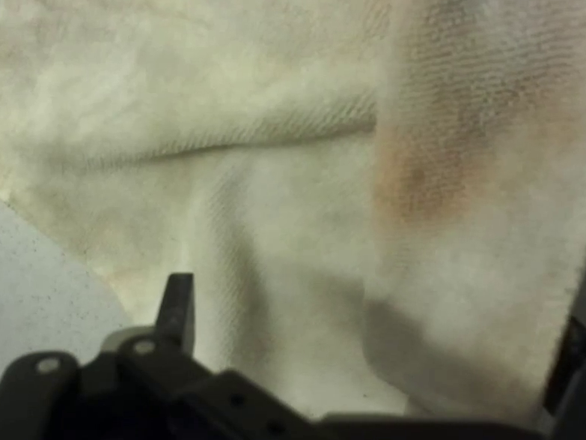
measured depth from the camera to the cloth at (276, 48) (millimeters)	173
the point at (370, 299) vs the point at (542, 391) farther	point at (370, 299)
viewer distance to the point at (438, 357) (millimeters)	166
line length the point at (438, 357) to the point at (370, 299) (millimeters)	28
